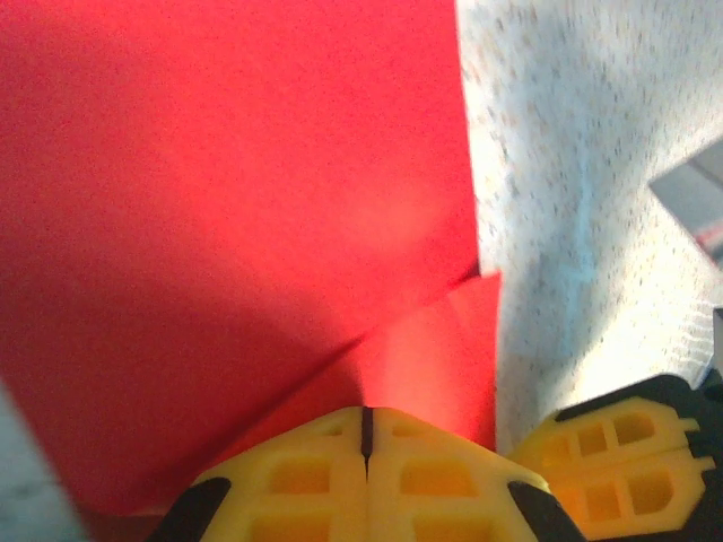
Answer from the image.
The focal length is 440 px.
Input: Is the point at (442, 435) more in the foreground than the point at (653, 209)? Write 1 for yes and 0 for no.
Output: 1
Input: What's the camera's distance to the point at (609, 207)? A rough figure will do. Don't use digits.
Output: one hundred seventy-one millimetres
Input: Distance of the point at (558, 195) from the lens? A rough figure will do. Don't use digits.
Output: one hundred forty millimetres
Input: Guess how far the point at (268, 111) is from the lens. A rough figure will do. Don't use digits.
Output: seventy millimetres
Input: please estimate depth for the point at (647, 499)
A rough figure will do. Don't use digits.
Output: one hundred eight millimetres
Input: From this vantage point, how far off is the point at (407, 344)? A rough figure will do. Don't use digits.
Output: one hundred two millimetres
